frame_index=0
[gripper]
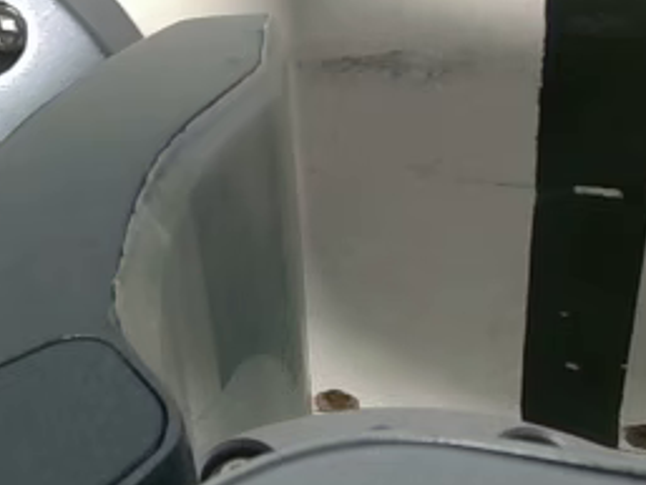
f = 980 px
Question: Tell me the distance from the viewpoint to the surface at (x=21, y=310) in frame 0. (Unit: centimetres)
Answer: 7.7

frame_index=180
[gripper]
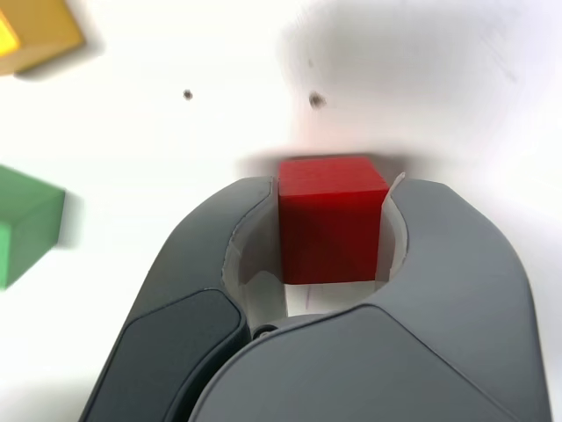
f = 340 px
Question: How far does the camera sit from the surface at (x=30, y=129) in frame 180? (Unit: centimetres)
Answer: 16.5

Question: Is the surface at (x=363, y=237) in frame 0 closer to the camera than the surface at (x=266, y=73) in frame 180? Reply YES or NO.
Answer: NO

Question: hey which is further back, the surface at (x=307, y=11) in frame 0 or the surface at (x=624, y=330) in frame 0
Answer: surface at (x=624, y=330) in frame 0

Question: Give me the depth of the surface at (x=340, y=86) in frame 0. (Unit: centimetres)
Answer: 16.8

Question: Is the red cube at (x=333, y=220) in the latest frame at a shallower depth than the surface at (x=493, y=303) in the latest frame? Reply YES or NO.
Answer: NO

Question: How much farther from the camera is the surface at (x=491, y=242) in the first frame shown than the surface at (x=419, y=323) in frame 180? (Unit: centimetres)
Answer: 12.6

